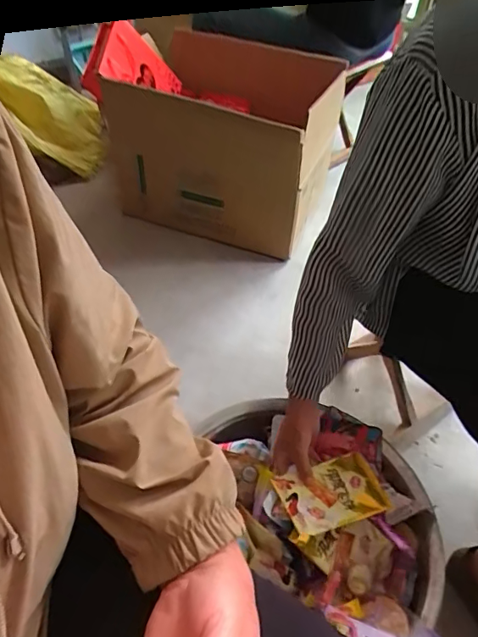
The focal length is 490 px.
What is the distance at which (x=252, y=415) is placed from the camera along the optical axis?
3.132 ft

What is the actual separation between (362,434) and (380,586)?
0.24 metres

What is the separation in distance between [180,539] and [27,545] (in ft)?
0.36

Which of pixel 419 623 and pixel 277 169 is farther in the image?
pixel 277 169

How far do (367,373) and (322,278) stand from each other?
21.16 inches

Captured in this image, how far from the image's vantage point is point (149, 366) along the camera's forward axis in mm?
430

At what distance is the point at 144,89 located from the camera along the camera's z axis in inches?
49.03

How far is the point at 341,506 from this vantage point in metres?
0.72

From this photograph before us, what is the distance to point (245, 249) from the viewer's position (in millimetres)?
1419

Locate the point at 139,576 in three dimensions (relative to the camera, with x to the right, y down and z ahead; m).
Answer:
(-0.075, 0.194, 0.369)

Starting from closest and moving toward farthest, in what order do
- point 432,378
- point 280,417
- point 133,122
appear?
point 432,378
point 280,417
point 133,122

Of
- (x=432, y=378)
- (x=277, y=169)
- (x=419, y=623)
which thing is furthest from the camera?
(x=277, y=169)

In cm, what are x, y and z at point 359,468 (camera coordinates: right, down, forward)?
(18.7, 23.1, 75.9)

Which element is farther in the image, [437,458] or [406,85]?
[437,458]

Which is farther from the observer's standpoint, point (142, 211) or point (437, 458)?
point (142, 211)

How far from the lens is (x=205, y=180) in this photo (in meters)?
1.32

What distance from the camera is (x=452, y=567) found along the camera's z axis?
0.83m

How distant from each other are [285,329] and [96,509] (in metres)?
0.87

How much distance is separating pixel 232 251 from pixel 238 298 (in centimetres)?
16.7

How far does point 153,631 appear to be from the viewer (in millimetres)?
334

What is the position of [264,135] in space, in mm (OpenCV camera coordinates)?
(60, -424, 1134)

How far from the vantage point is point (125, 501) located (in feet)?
1.22
